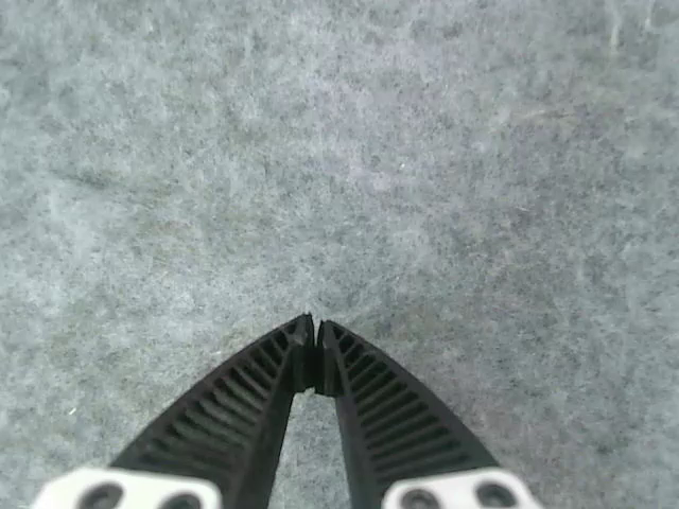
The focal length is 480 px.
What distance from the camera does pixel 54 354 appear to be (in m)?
0.137

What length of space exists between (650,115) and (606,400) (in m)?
0.081

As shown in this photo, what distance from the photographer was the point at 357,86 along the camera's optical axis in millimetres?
142

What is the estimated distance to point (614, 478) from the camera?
12.8 cm

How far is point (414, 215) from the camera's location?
0.448 ft

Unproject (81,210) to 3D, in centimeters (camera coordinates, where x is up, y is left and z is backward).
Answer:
(1.3, 7.8, -14.0)

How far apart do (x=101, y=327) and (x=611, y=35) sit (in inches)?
6.68

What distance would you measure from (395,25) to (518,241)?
0.073 metres

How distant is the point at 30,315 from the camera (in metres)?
0.138

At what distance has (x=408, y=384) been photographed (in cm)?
9.9

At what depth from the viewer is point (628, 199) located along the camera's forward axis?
0.441 feet

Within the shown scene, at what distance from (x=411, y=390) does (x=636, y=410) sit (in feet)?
0.243

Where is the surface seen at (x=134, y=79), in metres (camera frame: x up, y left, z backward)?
(0.053, 0.065, -0.144)

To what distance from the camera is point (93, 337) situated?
0.137 m

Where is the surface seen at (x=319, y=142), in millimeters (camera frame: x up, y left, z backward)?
(33, 9, -140)

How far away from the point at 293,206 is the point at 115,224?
2.05 inches

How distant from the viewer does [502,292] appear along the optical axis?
133mm

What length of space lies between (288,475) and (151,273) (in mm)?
68
